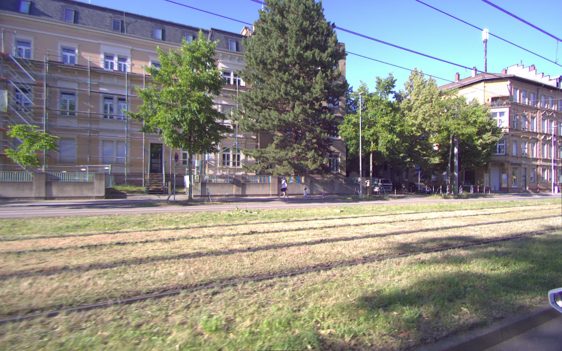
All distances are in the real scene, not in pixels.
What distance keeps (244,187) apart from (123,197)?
9354 mm

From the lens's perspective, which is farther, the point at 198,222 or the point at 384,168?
the point at 384,168

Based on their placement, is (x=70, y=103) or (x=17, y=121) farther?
(x=70, y=103)

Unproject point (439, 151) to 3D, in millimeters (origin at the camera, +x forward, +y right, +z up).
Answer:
(39872, 21581, 3470)

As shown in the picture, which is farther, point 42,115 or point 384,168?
point 384,168

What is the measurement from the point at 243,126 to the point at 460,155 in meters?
29.2

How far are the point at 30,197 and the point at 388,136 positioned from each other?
26.0m

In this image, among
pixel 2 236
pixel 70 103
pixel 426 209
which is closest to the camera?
pixel 2 236

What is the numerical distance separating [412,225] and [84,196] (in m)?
21.6

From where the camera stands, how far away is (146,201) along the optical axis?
60.1ft

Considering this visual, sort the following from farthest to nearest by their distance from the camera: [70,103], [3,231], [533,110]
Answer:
[533,110] > [70,103] > [3,231]

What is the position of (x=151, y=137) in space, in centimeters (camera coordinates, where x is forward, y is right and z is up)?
(3019, -1380, 409)

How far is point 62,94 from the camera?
31.7m

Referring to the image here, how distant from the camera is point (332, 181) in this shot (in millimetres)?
29110

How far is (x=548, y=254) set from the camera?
16.4 feet

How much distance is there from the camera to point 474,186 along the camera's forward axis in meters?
38.0

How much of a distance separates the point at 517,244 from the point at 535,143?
2038 inches

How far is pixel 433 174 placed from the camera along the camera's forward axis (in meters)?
49.6

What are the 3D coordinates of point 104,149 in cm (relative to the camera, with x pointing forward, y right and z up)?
(2871, -1779, 272)

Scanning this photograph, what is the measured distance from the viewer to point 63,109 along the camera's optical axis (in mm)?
26688

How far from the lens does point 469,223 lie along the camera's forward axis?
8.37 metres

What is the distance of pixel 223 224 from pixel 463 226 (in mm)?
6553

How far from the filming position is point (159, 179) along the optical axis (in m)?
28.2
